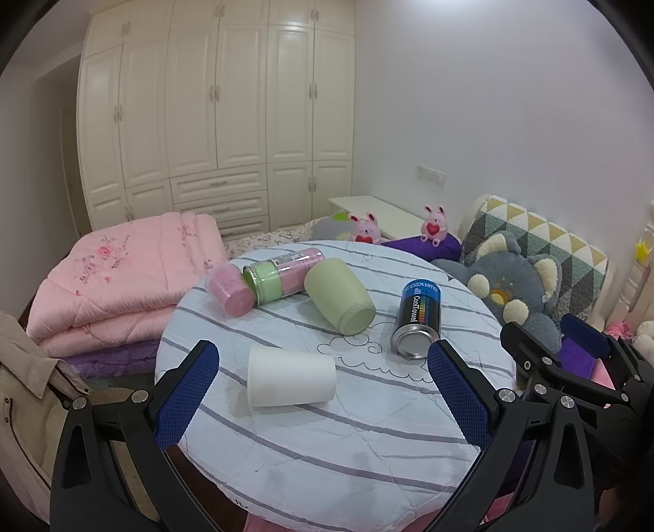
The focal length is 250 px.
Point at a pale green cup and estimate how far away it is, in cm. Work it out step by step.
Pixel: (332, 287)
Edges: (315, 264), (365, 328)
Size in pixels = √((365 − 315)² + (328 − 264)²) = 81 px
Actual size ≈ 11.9 cm
Depth = focal length × actual size ÷ size in pixels = 250 × 11.9 ÷ 81 = 36.7 cm
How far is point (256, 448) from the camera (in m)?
0.196
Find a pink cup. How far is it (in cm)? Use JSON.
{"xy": [225, 283], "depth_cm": 36.3}
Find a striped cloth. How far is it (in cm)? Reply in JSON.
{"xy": [373, 458], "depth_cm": 18.8}
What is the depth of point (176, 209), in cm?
172.1
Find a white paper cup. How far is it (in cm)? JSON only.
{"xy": [282, 377], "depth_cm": 21.8}
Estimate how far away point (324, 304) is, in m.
0.352
